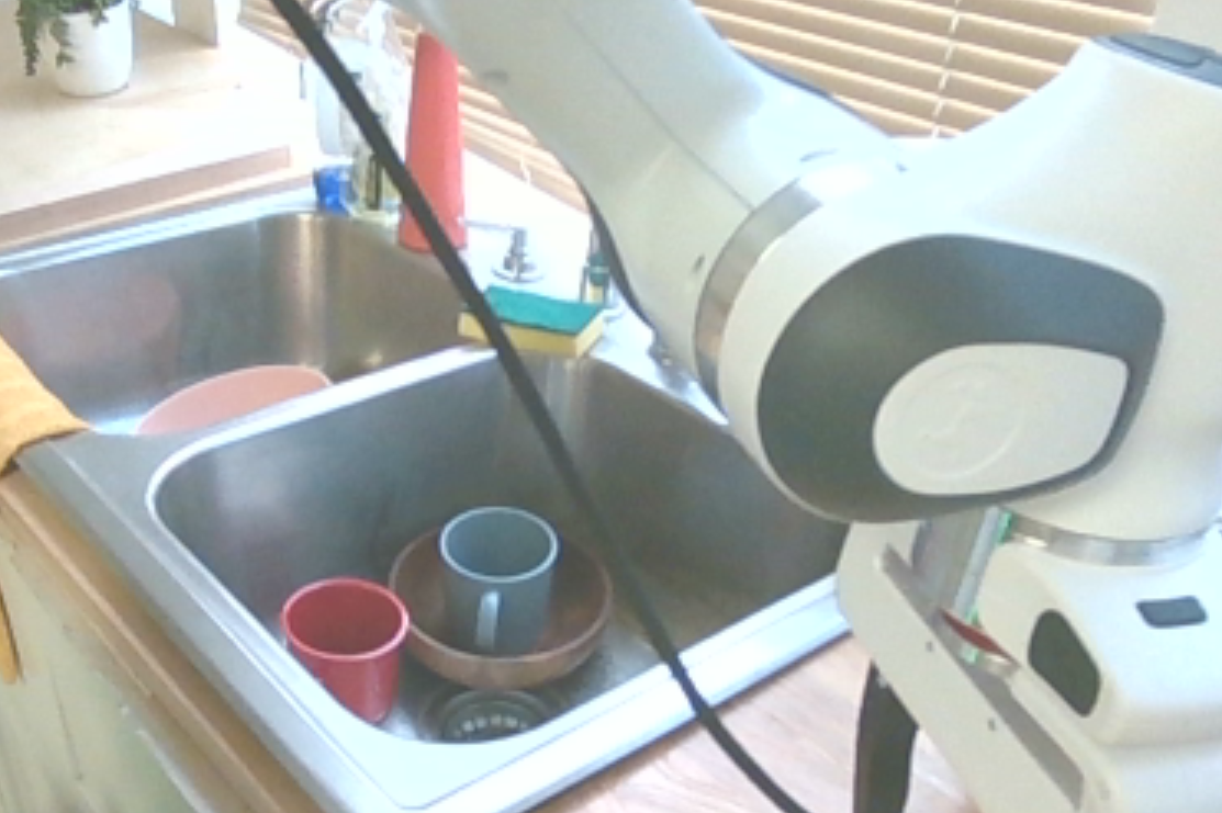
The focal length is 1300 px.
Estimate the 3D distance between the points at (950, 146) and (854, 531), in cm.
21.6
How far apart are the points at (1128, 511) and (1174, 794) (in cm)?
8.4
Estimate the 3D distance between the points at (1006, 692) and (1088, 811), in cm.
5.4
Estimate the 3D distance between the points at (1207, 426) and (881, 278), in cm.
12.0
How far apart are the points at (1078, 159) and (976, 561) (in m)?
0.131
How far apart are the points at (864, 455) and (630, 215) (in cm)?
12.9
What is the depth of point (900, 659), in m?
0.511
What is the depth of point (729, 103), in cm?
40.7
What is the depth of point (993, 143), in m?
0.343
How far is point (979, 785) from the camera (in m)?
0.463
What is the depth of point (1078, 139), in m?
0.335
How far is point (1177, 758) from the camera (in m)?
0.384
